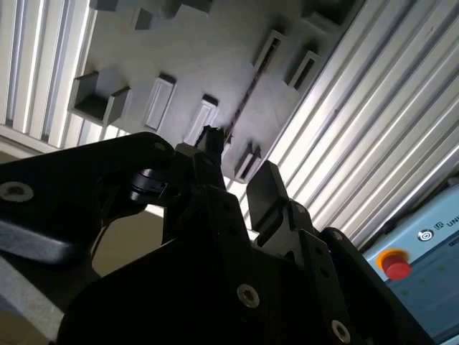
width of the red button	2.7 centimeters
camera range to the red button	32.7 centimeters
